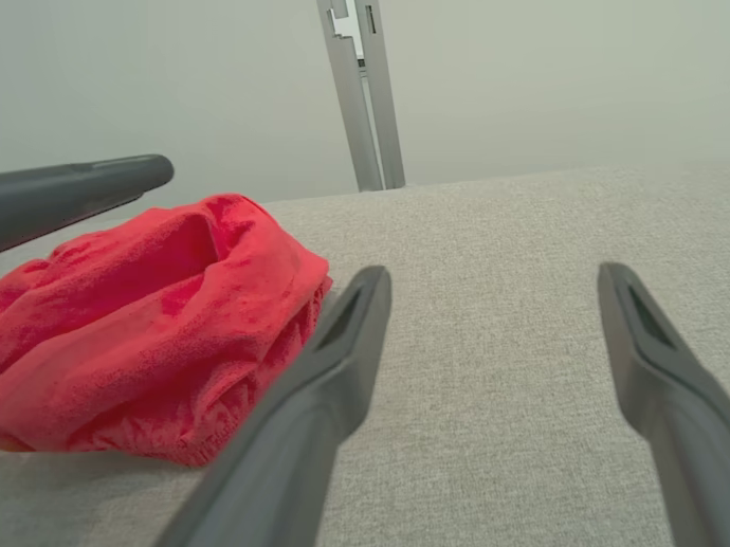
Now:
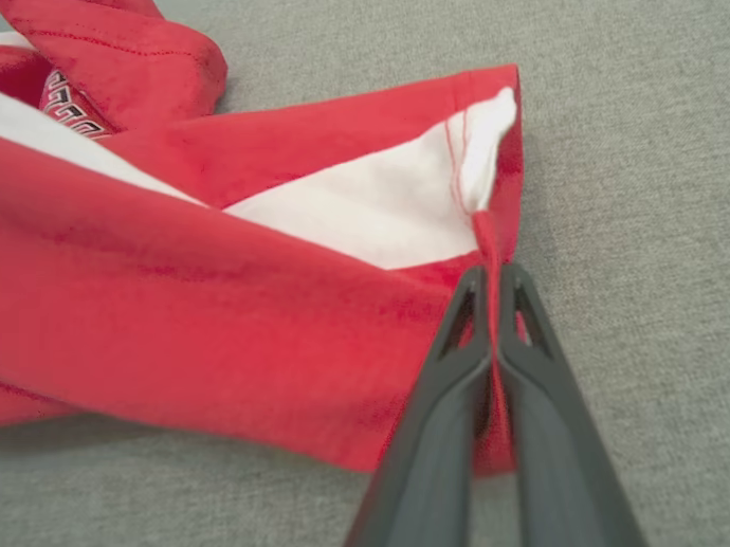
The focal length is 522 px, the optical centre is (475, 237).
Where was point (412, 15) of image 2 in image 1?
[401, 281]
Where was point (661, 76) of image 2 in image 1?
[555, 353]
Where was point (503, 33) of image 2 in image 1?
[460, 306]
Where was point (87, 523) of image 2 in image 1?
out of view
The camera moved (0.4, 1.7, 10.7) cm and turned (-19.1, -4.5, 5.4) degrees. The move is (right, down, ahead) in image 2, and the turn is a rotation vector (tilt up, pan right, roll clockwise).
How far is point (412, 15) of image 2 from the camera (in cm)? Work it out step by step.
In image 1: (401, 281)
Lens distortion: small
Without the rotation = (401, 281) rotated by (19.1, 4.5, -5.4) degrees = (438, 110)
Shift in y = 110 − 15 = 95 px
Pixels from centre = 110 − 237 = -127 px
Depth = (focal length × move down − pixels from centre × move ahead) / shift = (522 × 1.7 − (-127) × 10.7) / 95 = (887.4 − (-1358.9)) / 95 = 2246.3 / 95 = 23.6 cm
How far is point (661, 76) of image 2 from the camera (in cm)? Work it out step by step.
In image 1: (555, 353)
Lens distortion: small
Without the rotation = (555, 353) rotated by (19.1, 4.5, -5.4) degrees = (599, 167)
Shift in y = 167 − 76 = 91 px
Pixels from centre = 167 − 237 = -70 px
Depth = (focal length × move down − pixels from centre × move ahead) / shift = (522 × 1.7 − (-70) × 10.7) / 91 = (887.4 − (-749)) / 91 = 1636.4 / 91 = 18.0 cm
